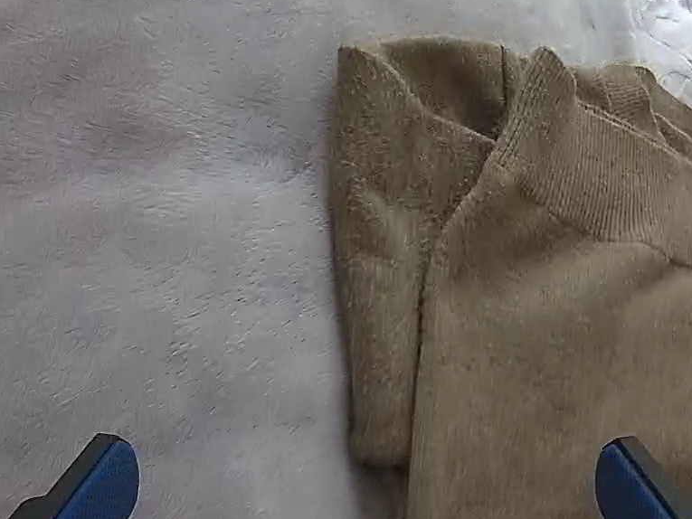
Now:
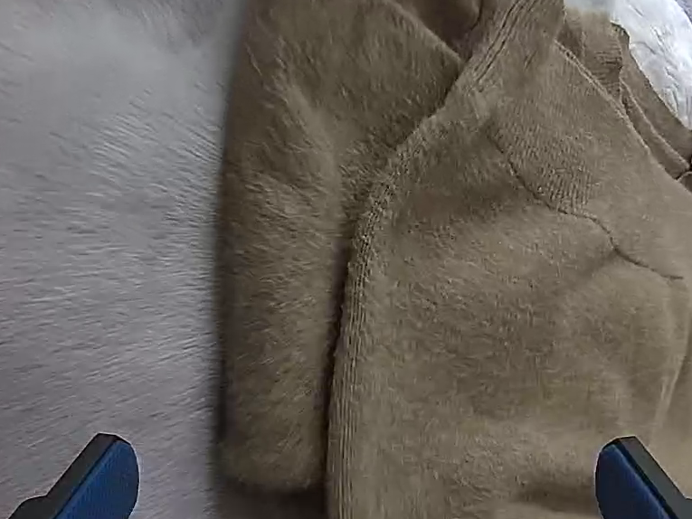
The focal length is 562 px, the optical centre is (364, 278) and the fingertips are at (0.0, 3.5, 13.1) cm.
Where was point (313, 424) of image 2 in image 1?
[413, 416]
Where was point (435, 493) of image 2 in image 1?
[512, 469]
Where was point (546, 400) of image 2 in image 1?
[621, 393]
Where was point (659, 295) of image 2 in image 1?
out of view
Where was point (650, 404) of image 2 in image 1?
out of view
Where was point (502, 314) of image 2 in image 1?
[560, 328]
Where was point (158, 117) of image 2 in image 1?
[284, 226]
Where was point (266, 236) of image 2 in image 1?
[365, 293]
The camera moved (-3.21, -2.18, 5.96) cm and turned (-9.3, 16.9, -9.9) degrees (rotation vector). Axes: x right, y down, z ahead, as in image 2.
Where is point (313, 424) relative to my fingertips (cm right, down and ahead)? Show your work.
Same point in image 1: (413, 416)
Lens distortion: small
With the camera's turn undone = (413, 416) rotated by (9.3, -16.9, 9.9) degrees = (230, 316)
Parallax in y = 316 - 424 = -108 px
Pixels from centre = 316 - 278 = 38 px
Depth = (focal length * move down - pixels from centre * move ahead) / parallax = (562 * (-2.18) - 38 * 5.96) / (-108) = (-1225.16 - 226.48) / (-108) = -1451.64 / (-108) = 13.4 cm
Right of the camera = (x - centre x) * depth / focal length = (313 - 364) * 13.4 / 562 = -1.2 cm
Down from the camera = (y - centre y) * depth / focal length = (424 - 278) * 13.4 / 562 = 3.5 cm
Offset = (right, down, depth) - fingertips = (-1.2, 3.5, 13.4) - (0.0, 3.5, 13.1) = (-1.2, 0.0, 0.3) cm
Would closing now pinch that exact spot? yes
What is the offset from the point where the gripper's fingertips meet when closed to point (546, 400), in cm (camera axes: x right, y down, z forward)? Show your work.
Same point in image 1: (621, 393)
Lens distortion: too large to triangulate
Estimated depth: about 19.9 cm
Right of the camera: about 6.8 cm
Down from the camera: about 4.5 cm
Offset = (right, down, depth) - fingertips = (6.8, 4.5, 19.9) - (0.0, 3.5, 13.1) = (6.8, 1.0, 6.8) cm
Would closing now pinch that exact spot? no
